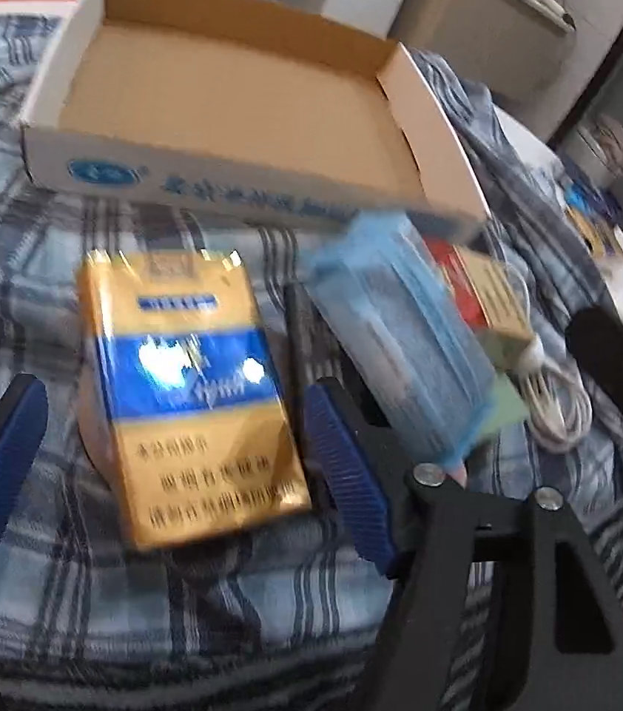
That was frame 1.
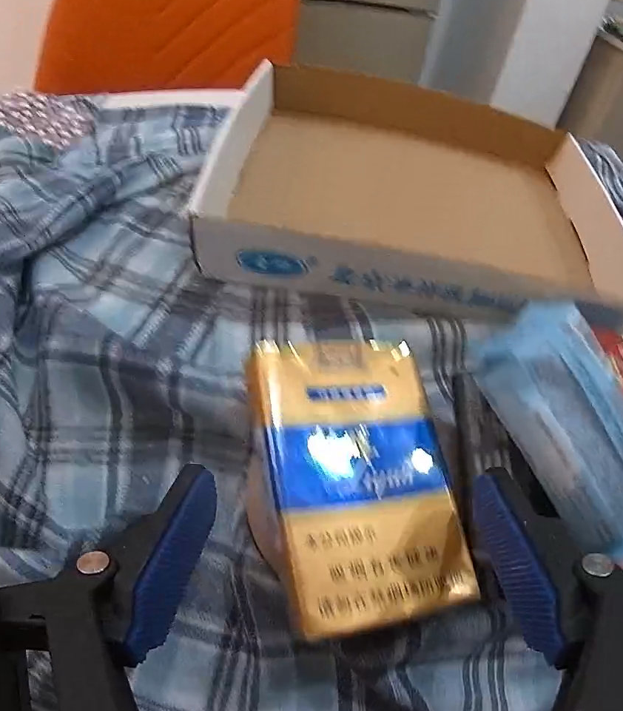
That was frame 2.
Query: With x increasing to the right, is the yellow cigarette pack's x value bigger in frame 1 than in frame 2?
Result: No.
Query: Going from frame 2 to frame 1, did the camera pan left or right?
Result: Right.
